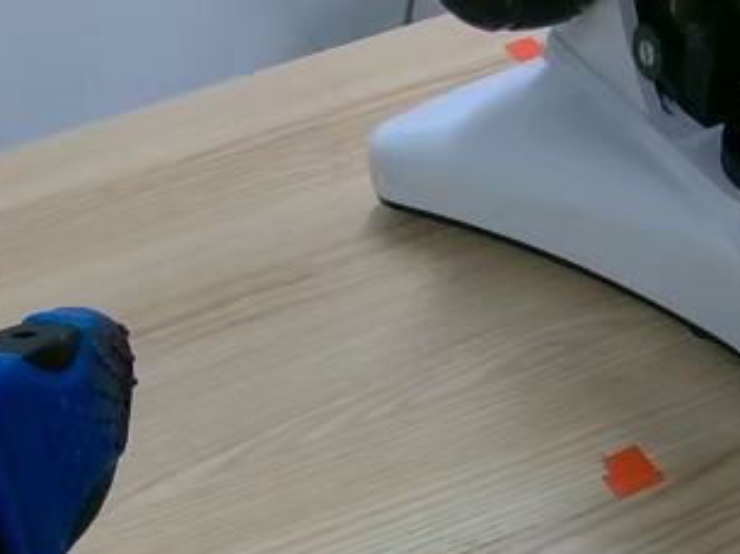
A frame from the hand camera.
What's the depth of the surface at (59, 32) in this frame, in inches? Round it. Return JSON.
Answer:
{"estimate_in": 55}
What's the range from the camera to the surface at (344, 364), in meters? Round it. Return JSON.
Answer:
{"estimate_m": 0.42}
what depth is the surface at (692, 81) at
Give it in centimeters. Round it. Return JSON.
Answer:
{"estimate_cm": 36}
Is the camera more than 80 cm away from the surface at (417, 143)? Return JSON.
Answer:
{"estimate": false}
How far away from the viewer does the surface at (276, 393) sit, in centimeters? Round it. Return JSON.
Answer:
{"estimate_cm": 41}
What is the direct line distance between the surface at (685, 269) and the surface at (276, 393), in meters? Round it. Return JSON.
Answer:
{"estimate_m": 0.18}
